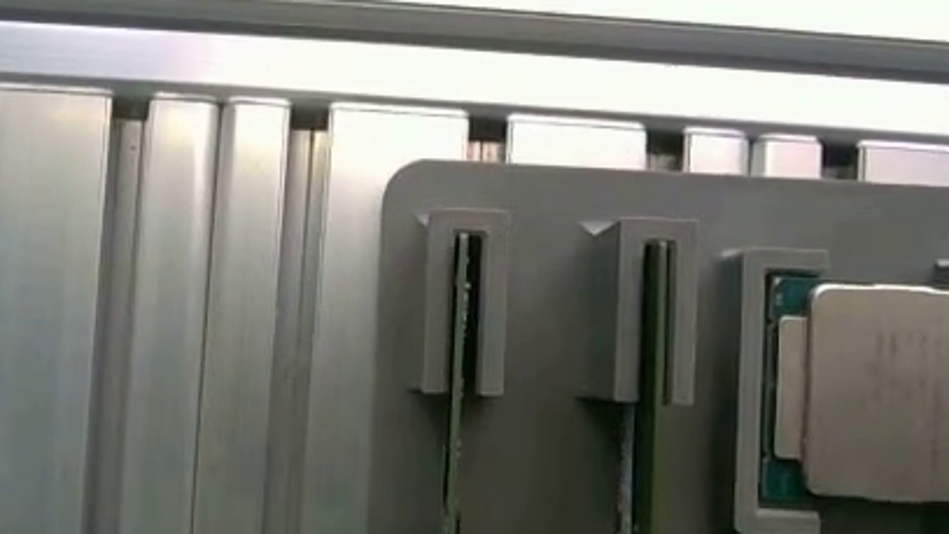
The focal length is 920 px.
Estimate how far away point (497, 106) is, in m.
0.20
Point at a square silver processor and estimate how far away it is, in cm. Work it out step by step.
Position in the image: (903, 374)
Edges: (895, 499), (906, 288)
Size in the image = sqrt((906 - 895)^2 + (499 - 288)^2) = 211 px
Actual size: about 4.2 cm
Depth = focal length * actual size / size in the image = 920 * 4.2 / 211 = 18.3 cm
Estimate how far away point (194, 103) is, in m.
0.20
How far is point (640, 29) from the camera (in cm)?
20.6
